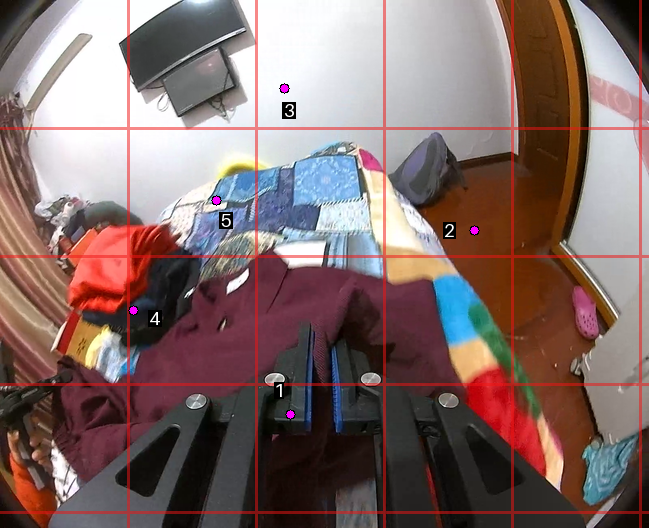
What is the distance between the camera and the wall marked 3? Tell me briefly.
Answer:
I'd say 111.2 centimeters.
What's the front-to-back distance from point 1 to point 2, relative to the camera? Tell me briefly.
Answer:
It's 102.5 centimeters deeper.
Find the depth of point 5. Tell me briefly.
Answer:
Approximately 74.7 centimeters.
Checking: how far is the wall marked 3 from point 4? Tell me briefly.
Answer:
Looks like 131.4 centimeters.
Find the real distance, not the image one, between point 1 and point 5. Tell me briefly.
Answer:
Estimated: 80.0 centimeters.
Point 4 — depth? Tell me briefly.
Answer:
Around 38.6 centimeters.
